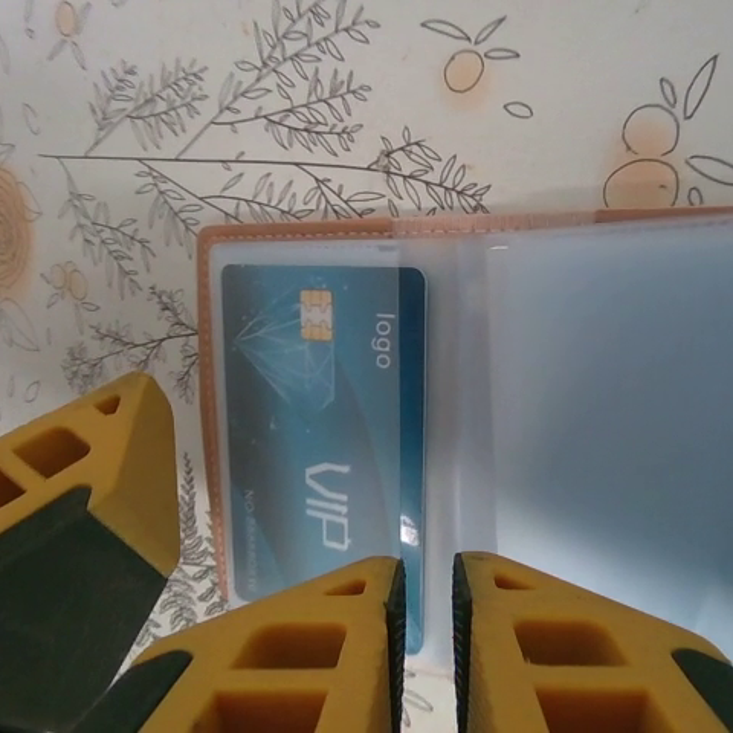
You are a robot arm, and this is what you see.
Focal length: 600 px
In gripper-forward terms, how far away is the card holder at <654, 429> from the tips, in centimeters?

It's 2.1 centimeters.

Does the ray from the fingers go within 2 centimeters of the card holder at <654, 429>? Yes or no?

No.

